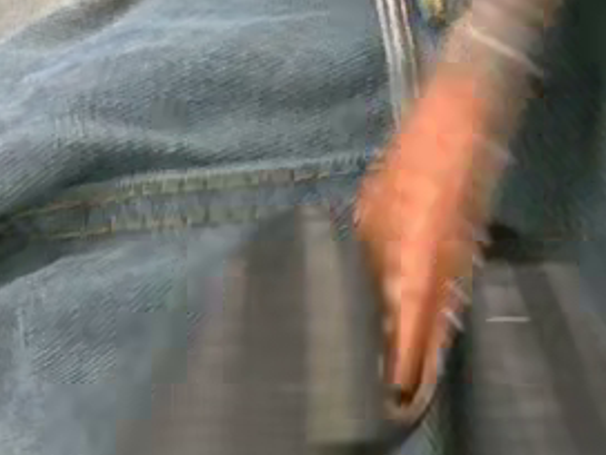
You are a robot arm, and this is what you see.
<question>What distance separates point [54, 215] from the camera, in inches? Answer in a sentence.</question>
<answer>The range from the camera to point [54, 215] is 6.4in.</answer>
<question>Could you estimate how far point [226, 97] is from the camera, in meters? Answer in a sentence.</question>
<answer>Point [226, 97] appears at a camera distance of 0.156m.</answer>
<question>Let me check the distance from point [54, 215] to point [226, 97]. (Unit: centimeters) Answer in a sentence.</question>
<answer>Measured in 3D, the distance from point [54, 215] to point [226, 97] is 3.9cm.</answer>
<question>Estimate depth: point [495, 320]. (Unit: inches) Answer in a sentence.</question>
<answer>In camera coordinates, point [495, 320] has a depth of 2.7in.</answer>
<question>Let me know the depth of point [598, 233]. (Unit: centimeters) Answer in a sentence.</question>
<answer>From the lens, point [598, 233] is about 9.9cm away.</answer>
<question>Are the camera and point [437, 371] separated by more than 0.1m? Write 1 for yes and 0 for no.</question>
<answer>0</answer>
